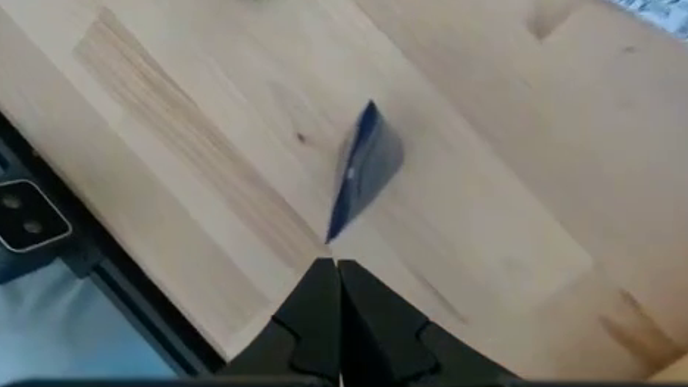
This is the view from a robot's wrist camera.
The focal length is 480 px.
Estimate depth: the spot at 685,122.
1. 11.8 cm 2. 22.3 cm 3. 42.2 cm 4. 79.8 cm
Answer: 2
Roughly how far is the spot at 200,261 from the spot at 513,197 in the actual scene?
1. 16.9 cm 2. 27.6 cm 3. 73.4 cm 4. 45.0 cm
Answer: 1
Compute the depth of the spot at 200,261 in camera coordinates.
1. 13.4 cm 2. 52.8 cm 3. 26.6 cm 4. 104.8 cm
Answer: 3
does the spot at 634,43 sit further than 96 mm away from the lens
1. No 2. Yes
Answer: 2
